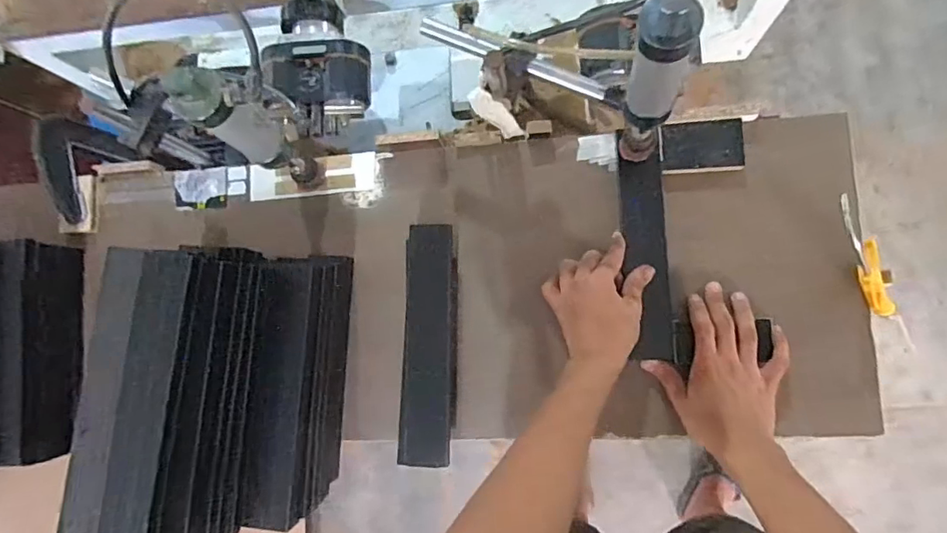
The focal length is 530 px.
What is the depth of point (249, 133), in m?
0.537
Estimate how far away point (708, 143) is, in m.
0.636
